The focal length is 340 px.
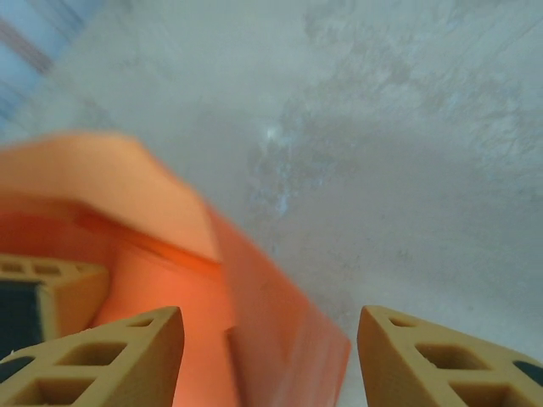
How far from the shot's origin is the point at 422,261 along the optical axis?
25.8 cm

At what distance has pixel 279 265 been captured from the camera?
0.295 m

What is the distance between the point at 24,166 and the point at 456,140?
1.005 ft

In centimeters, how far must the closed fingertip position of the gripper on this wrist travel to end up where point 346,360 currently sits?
18.3

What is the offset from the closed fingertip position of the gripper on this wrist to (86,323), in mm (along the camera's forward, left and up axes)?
(56, 84, -21)

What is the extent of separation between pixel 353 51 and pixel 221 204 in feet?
0.743

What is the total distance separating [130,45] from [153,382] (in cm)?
58.9

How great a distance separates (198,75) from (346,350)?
0.378 meters

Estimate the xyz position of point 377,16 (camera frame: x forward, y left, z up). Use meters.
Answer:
(0.383, -0.125, 0.214)

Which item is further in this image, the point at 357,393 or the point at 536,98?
the point at 536,98

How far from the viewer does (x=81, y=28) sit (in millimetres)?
656

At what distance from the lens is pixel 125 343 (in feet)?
0.233

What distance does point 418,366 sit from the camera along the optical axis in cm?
6.2

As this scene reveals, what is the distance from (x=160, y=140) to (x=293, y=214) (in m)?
0.211

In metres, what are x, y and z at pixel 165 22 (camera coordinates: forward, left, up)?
(0.536, 0.168, 0.289)

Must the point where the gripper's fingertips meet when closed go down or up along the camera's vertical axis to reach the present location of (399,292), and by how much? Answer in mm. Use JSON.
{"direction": "down", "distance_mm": 35}

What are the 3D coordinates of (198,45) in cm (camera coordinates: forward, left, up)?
(47.8, 10.1, 22.5)

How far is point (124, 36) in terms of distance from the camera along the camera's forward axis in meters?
0.562

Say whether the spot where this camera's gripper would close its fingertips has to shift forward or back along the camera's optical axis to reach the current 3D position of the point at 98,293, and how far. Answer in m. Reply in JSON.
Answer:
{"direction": "forward", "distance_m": 0.059}

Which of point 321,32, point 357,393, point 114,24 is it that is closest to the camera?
point 357,393

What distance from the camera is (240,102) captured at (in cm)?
40.0

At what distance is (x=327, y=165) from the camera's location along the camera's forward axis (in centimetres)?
32.2

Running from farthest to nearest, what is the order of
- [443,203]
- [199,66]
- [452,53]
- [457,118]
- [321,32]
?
1. [199,66]
2. [321,32]
3. [452,53]
4. [457,118]
5. [443,203]

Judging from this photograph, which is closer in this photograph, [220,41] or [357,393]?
[357,393]

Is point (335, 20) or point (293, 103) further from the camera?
point (335, 20)

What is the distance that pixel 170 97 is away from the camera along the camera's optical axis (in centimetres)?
44.9

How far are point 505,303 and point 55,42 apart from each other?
0.794 meters
